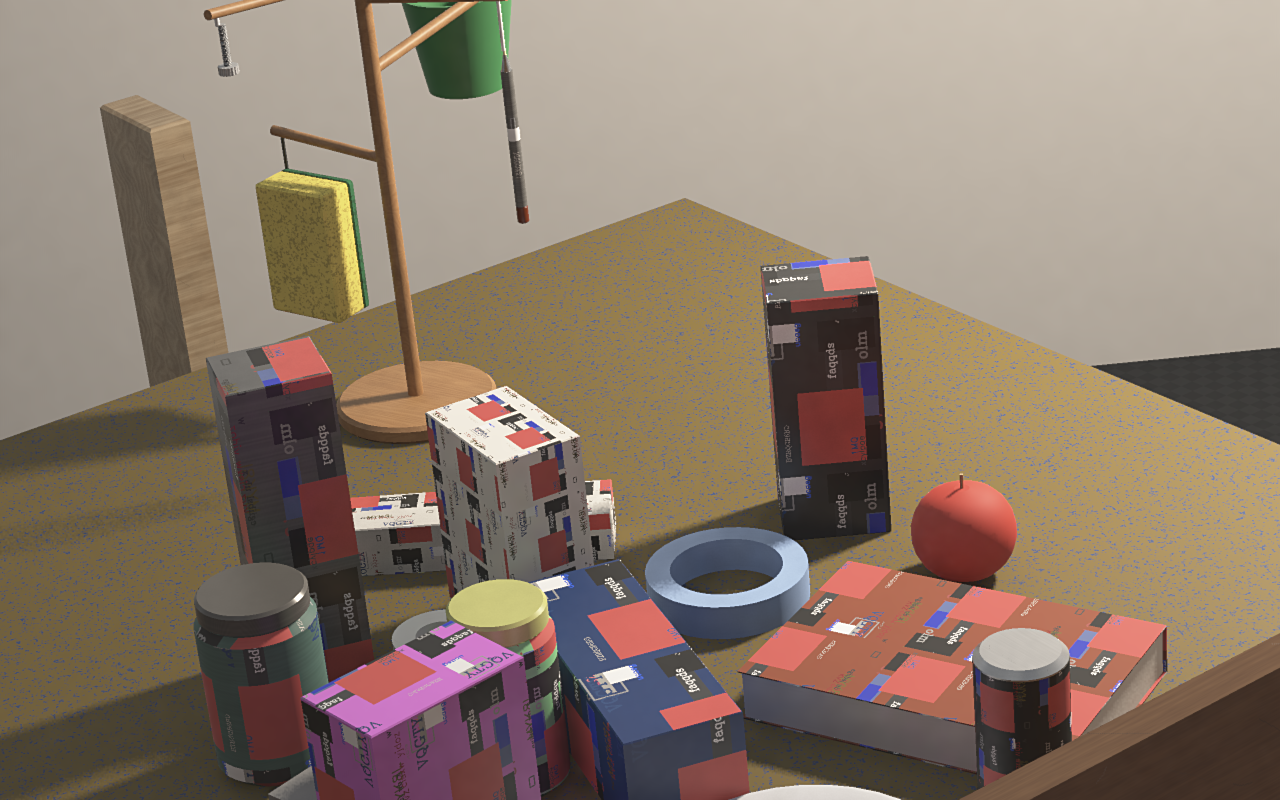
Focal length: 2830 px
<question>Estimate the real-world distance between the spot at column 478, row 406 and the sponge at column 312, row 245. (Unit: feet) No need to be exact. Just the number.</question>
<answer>1</answer>
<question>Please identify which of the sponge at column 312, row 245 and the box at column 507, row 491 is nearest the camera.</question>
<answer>box</answer>
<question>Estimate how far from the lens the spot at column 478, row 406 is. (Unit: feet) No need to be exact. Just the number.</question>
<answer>6</answer>
